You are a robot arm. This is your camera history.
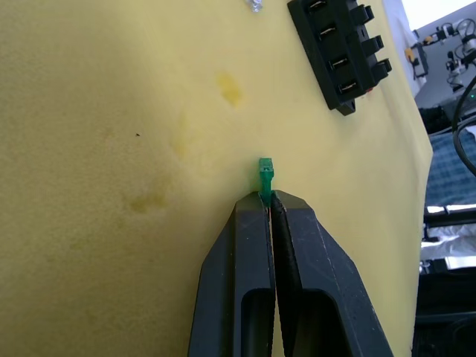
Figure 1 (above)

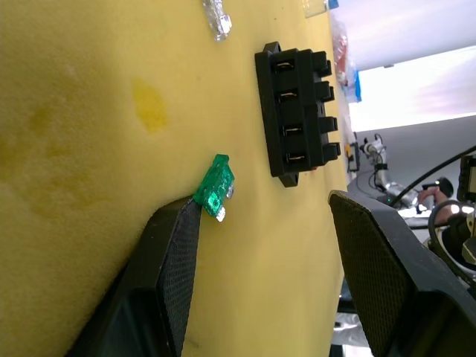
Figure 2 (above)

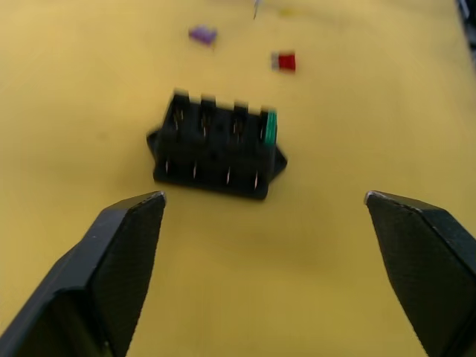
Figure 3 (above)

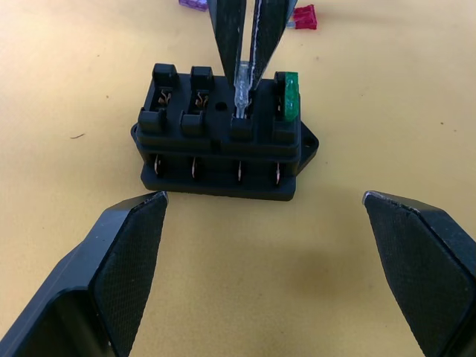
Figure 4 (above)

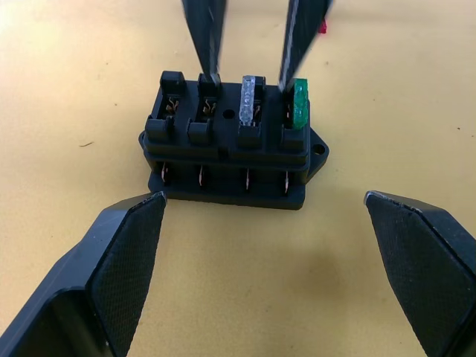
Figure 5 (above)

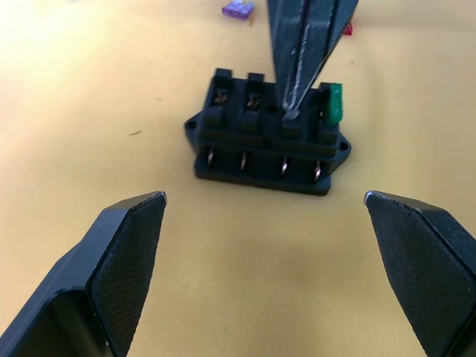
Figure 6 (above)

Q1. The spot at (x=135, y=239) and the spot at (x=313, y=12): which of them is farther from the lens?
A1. the spot at (x=313, y=12)

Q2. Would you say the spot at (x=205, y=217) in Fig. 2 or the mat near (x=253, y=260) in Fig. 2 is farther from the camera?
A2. the mat near (x=253, y=260) in Fig. 2

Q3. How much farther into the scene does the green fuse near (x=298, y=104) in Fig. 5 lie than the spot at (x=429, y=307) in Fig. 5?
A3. approx. 0.034 metres

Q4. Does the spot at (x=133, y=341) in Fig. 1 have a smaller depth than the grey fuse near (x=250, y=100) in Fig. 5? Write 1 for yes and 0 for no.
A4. 1

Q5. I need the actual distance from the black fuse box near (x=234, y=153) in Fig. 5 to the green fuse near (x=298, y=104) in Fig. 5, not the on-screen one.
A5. approx. 0.028 metres

